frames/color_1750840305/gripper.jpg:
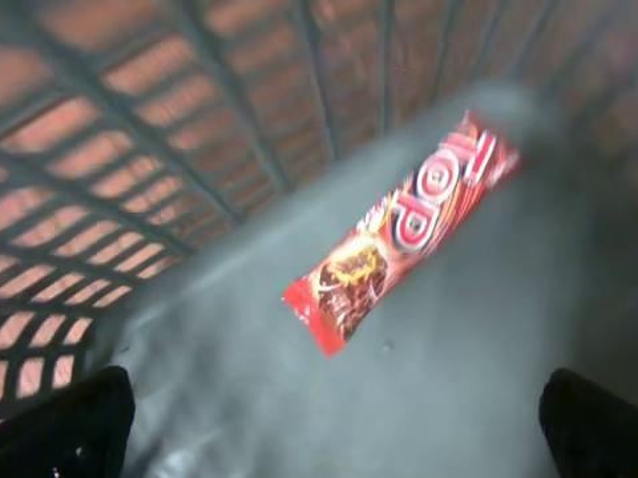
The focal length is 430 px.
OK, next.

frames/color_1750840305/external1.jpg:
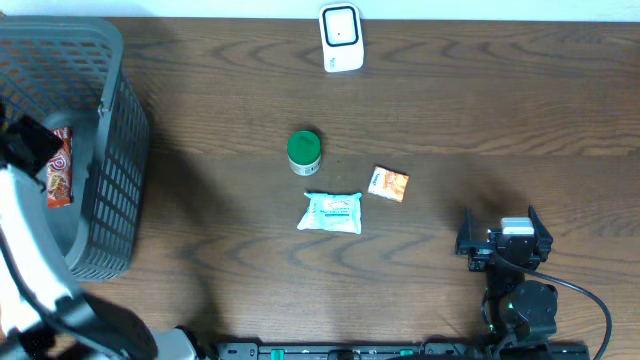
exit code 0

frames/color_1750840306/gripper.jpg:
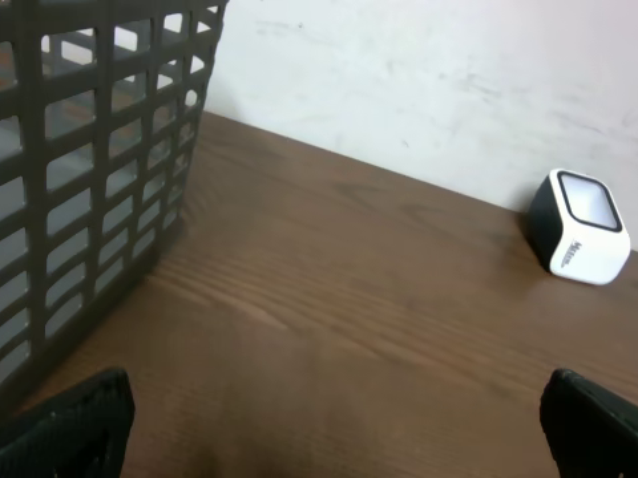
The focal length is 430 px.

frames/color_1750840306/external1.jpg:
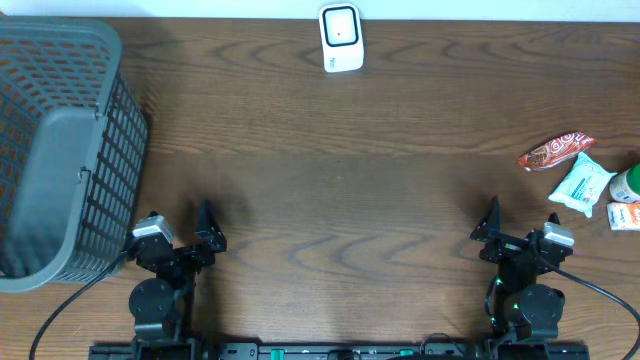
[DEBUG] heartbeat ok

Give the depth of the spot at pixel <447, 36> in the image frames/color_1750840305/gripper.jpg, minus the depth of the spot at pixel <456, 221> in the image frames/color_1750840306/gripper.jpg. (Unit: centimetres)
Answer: -33.3
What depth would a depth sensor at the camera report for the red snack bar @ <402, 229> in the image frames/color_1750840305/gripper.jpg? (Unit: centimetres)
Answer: 26.9
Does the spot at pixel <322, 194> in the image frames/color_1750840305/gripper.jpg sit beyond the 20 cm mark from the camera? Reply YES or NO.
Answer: YES
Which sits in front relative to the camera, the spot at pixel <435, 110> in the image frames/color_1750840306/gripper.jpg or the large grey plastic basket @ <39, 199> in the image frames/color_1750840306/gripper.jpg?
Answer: large grey plastic basket @ <39, 199> in the image frames/color_1750840306/gripper.jpg
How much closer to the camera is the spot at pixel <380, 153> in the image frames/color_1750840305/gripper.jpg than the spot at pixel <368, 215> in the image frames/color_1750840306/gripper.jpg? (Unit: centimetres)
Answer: 20.3
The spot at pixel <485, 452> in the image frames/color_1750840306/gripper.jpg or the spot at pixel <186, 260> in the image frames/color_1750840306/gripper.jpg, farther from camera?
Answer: spot at pixel <186, 260> in the image frames/color_1750840306/gripper.jpg
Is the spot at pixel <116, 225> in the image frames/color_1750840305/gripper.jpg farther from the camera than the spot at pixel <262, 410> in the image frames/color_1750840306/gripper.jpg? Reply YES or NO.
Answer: NO
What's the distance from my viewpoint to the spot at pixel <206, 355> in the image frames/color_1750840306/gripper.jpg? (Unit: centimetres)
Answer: 29.3
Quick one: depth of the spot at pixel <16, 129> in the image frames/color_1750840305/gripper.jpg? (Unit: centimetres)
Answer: 13.5
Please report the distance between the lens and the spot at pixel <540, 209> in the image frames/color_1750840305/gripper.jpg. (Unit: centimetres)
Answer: 27.8
